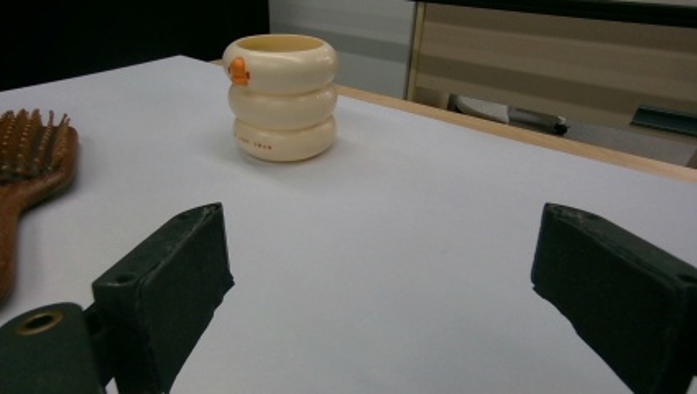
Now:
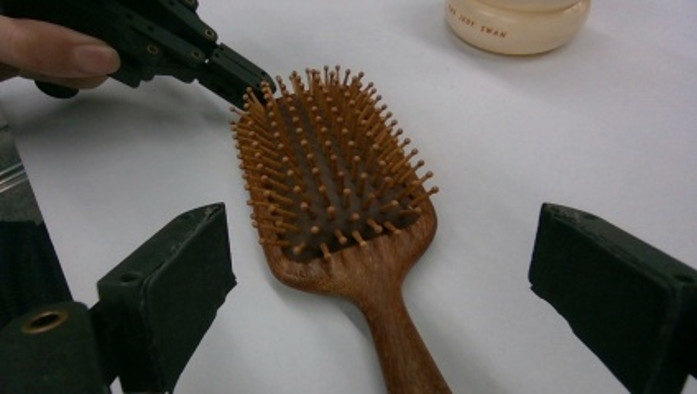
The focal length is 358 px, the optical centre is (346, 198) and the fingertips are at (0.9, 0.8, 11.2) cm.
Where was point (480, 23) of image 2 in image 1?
[253, 141]
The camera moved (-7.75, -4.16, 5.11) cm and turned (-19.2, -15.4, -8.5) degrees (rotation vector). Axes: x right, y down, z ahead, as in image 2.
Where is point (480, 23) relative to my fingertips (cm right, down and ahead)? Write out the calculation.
Same point in image 1: (253, 141)
Lens distortion: small
Corrected for the turn = (253, 141) rotated by (19.2, 15.4, 8.5) degrees = (366, 2)
Shift in x = 366 - 480 = -114 px
Pixels from centre = 366 - 346 = 20 px
Depth = (focal length * move right - pixels from centre * move ahead) / shift = (358 * (-7.75) - 20 * 5.11) / (-114) = (-2774.5 - 102.2) / (-114) = -2876.7 / (-114) = 25.2 cm
Right of the camera = (x - centre x) * depth / focal length = (480 - 346) * 25.2 / 358 = 9.4 cm
Down from the camera = (y - centre y) * depth / focal length = (23 - 198) * 25.2 / 358 = -12.3 cm
From the fingertips = (right, down, depth) - fingertips = (9.4, -12.3, 25.2) - (0.9, 0.8, 11.2) = (8.5, -13.1, 14.0) cm
Is that point where the fingertips would close? no
